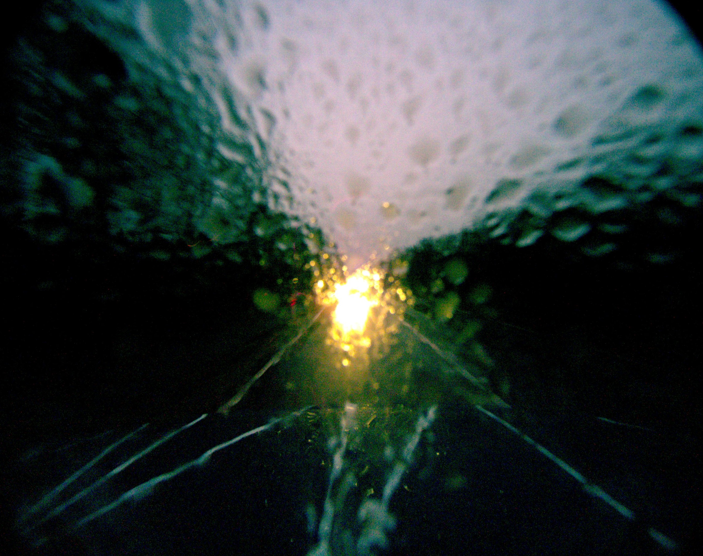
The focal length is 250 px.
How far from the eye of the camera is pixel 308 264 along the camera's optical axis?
54355 mm

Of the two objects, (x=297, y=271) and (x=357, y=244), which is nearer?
(x=357, y=244)

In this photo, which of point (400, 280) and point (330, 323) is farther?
point (400, 280)

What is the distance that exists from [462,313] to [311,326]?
7.15 metres

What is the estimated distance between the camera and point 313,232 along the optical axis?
5546 centimetres

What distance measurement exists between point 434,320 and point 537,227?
17524 mm

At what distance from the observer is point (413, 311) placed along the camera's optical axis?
1247 centimetres

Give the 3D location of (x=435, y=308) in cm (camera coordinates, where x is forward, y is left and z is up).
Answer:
(1358, -454, -151)

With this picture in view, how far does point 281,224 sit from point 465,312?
25661 millimetres

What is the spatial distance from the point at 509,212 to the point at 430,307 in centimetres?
1739

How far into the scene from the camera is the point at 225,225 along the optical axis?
17835 mm

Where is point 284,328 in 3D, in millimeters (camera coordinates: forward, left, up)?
(9140, 2529, -1761)

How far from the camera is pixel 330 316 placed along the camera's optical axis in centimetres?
1126

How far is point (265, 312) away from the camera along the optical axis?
14.7m

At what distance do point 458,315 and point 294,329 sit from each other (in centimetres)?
707

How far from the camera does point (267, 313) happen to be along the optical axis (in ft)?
46.4

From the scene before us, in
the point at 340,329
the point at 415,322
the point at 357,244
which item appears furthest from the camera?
the point at 415,322

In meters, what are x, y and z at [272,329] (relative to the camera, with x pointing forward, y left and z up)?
(8.81, 2.88, -1.73)

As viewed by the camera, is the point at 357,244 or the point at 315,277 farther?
the point at 315,277

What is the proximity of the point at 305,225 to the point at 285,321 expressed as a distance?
4472cm

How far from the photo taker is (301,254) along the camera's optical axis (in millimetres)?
47835

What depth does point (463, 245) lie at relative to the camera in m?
29.9

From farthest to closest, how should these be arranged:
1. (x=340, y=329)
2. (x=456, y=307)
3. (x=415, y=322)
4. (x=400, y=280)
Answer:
(x=400, y=280) > (x=456, y=307) > (x=415, y=322) > (x=340, y=329)
